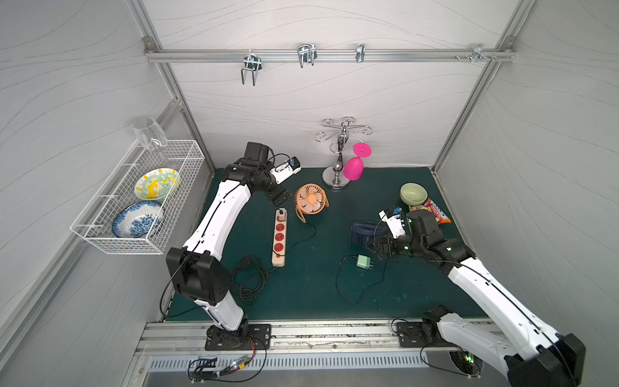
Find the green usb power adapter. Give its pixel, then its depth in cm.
(364, 262), 88.8 cm
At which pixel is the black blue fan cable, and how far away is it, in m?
(373, 285), 0.871 m
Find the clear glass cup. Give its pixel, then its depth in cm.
(146, 129), 64.8 cm
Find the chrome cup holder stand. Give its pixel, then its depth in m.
(334, 177), 1.190 m
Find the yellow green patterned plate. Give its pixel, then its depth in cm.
(158, 183), 72.3 cm
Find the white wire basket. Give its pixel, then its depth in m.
(143, 206), 0.642 m
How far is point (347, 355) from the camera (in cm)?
72.3
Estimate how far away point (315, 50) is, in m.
0.782
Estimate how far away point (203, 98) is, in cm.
96.7
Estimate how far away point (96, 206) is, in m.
0.594
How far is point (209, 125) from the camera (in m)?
1.076
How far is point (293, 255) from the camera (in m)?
0.936
